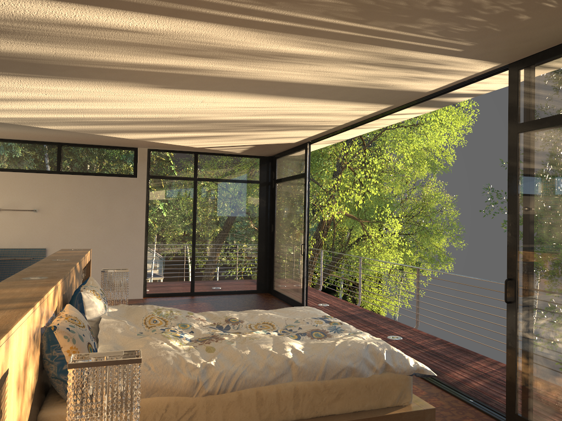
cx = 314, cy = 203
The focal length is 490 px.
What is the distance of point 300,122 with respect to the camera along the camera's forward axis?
4984mm

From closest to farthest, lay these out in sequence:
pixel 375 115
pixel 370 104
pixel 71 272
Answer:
pixel 71 272 → pixel 370 104 → pixel 375 115

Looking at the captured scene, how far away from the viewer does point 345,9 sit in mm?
1937

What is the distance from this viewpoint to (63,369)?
2.32 meters

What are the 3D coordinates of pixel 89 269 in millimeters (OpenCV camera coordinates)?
(-2546, 755, 5481)

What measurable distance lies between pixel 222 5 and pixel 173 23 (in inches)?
9.6

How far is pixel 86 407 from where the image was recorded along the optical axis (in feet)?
5.62

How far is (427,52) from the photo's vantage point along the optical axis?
2.77m

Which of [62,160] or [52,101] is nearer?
[52,101]

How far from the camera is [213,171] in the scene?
8.51 m

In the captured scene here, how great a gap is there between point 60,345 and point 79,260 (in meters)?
2.06

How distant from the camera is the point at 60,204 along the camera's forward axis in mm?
7532

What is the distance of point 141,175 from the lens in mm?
7973

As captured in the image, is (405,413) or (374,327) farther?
(374,327)

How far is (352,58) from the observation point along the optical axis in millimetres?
2700

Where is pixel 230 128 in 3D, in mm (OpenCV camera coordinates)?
(-837, -740, 4798)

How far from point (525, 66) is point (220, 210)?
6.21 metres

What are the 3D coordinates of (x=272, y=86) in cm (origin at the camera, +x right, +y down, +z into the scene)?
(-28, -76, 315)

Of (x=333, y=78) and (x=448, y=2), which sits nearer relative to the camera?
(x=448, y=2)

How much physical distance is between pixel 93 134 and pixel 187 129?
2.65 ft

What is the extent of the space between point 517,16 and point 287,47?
1.10 m

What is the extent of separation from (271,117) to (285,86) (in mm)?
1250

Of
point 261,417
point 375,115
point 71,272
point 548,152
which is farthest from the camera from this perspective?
point 375,115
